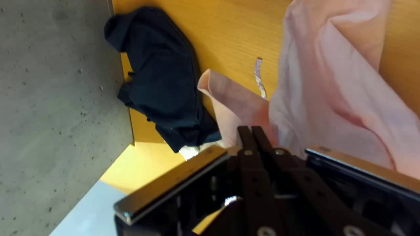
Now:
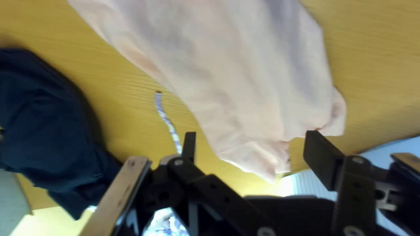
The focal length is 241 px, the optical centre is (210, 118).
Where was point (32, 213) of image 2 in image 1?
[134, 144]
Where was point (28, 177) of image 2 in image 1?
[144, 112]
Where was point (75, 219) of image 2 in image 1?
[174, 152]
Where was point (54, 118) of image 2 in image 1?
[171, 68]
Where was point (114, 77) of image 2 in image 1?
[225, 40]
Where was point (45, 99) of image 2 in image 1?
[167, 52]
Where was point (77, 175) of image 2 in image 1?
[181, 117]
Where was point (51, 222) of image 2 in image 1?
[145, 154]
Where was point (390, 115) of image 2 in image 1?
out of view
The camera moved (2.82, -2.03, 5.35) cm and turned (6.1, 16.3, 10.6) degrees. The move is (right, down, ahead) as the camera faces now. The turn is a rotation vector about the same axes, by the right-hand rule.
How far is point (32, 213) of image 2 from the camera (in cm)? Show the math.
Match in image 1: (134, 144)
Lens distortion: small
Corrected for the turn = (134, 144) rotated by (-6.1, -16.3, -10.6) degrees = (56, 199)
Disparity in x = 56 − 32 = 24 px
Pixels from centre = 56 − 210 = -154 px
Depth = (focal length × move right − pixels from centre × move ahead) / disparity = (241 × 2.82 − (-154) × 5.35) / 24 = (679.62 − (-823.9)) / 24 = 1503.52 / 24 = 62.6 cm
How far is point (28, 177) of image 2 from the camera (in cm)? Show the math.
Match in image 1: (144, 112)
Lens distortion: small
Corrected for the turn = (144, 112) rotated by (-6.1, -16.3, -10.6) degrees = (64, 160)
Disparity in x = 64 − 28 = 36 px
Pixels from centre = 64 − 210 = -146 px
Depth = (focal length × move right − pixels from centre × move ahead) / disparity = (241 × 2.82 − (-146) × 5.35) / 36 = (679.62 − (-781.1)) / 36 = 1460.72 / 36 = 40.6 cm
